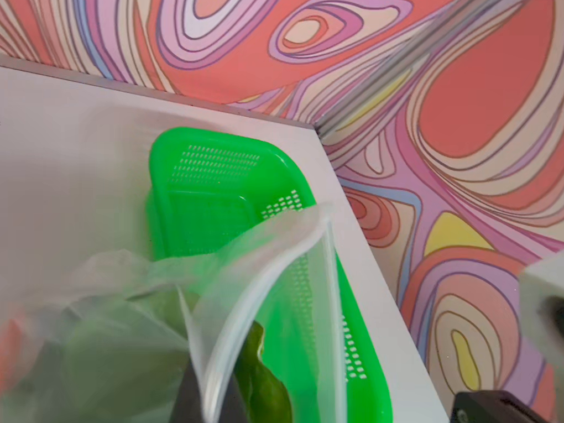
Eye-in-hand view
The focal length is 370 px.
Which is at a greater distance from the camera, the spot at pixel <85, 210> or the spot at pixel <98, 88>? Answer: The spot at pixel <98, 88>, by depth.
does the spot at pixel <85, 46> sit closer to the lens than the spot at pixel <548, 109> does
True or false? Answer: true
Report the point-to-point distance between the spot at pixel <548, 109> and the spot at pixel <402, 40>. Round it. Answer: About 0.27 m, straight-line.
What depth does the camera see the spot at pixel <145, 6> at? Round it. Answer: Roughly 0.47 m from the viewpoint.
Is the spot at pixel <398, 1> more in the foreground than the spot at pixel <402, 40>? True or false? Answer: true
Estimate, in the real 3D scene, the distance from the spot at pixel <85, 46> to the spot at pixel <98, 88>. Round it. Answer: They're about 0.06 m apart.
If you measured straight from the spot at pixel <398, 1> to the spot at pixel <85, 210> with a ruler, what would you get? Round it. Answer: The distance is about 0.63 m.
